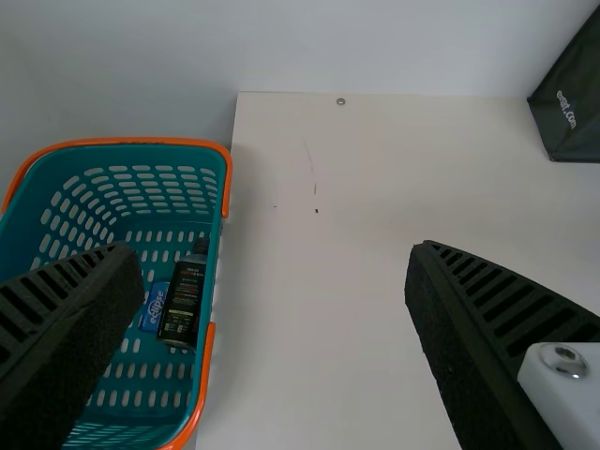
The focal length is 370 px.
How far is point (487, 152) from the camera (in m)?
0.55
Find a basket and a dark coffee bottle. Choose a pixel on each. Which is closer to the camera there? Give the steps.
Basket: at (223, 192), depth ≈ 44.2 cm
Dark coffee bottle: at (183, 301), depth ≈ 51.7 cm
Comparison: 44.2 < 51.7
Closer to the camera: basket
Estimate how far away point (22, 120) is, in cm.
55.5
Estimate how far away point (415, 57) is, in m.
0.54
